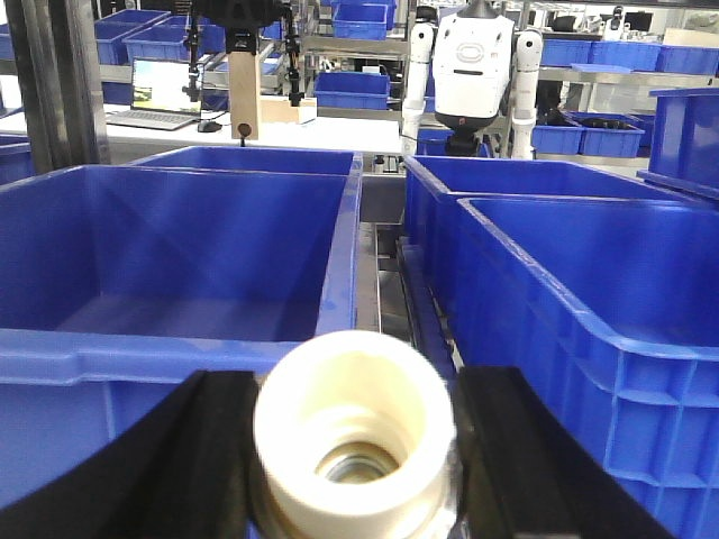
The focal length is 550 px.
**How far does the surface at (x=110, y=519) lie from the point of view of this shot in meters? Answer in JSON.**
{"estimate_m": 0.066}

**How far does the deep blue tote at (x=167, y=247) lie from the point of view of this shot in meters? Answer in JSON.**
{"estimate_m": 0.679}

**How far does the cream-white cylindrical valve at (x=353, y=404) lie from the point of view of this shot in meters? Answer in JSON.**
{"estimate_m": 0.103}

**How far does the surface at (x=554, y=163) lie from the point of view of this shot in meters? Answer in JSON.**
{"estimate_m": 1.080}

